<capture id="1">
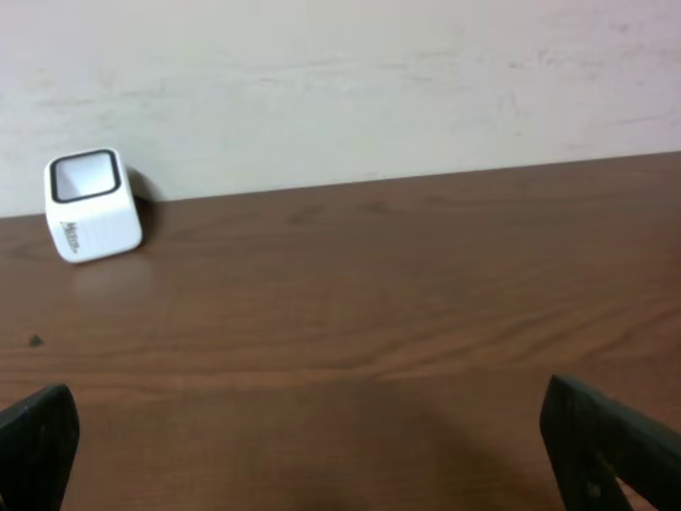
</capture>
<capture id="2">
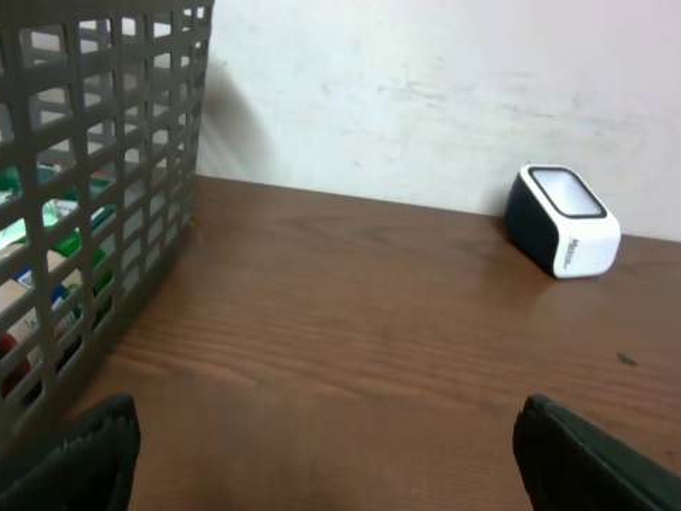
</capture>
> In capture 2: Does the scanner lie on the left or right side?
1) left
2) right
2)
